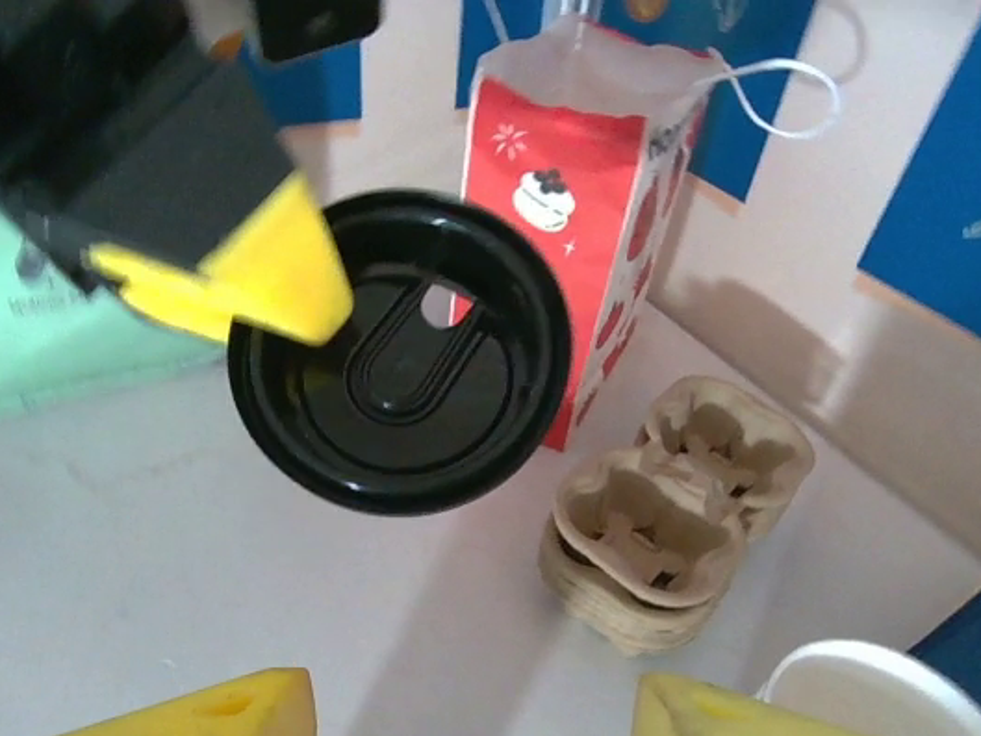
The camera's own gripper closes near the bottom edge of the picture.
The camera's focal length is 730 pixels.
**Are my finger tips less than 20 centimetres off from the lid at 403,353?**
yes

